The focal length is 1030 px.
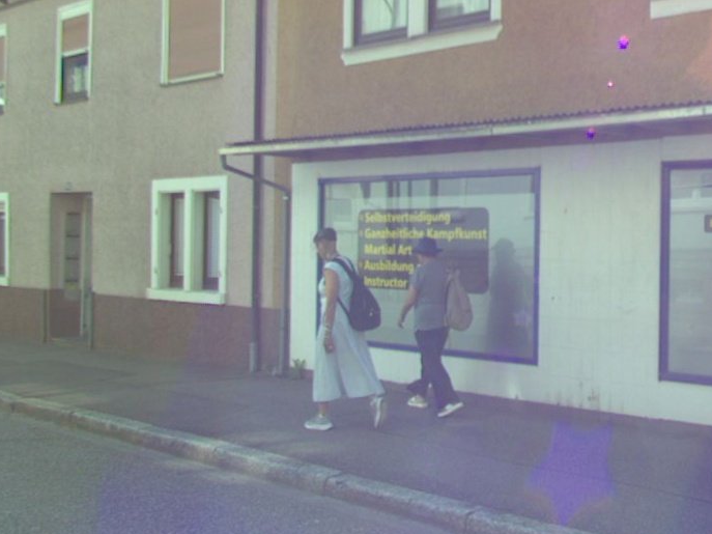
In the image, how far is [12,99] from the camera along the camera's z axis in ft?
57.3

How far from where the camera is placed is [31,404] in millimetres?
11227

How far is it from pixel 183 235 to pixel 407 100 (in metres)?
4.85

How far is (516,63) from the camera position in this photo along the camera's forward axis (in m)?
9.21

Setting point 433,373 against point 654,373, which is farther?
point 433,373

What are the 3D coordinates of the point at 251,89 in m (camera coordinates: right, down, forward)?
(-1.18, -2.03, 12.45)

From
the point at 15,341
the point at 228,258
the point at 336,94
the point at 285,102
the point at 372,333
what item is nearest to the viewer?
the point at 372,333

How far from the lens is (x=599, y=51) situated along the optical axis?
849cm

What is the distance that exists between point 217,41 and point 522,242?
18.3ft

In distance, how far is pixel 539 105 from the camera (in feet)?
29.5

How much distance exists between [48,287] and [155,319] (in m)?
3.26

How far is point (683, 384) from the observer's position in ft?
25.8

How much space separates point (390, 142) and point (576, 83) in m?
1.73

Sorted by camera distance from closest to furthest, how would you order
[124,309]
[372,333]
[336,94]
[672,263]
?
[672,263] → [372,333] → [336,94] → [124,309]

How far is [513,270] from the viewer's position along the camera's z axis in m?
9.41

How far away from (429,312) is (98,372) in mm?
5809

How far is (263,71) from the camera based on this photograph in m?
12.2

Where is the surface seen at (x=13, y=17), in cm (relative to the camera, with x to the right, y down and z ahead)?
(-532, -390, 1756)

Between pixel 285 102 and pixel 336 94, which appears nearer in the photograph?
pixel 336 94

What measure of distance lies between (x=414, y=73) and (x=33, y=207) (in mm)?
8582

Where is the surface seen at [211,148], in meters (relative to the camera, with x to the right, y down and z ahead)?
(-1.70, -1.41, 13.07)

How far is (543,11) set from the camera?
29.3 ft

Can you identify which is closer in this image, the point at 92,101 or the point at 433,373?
the point at 433,373
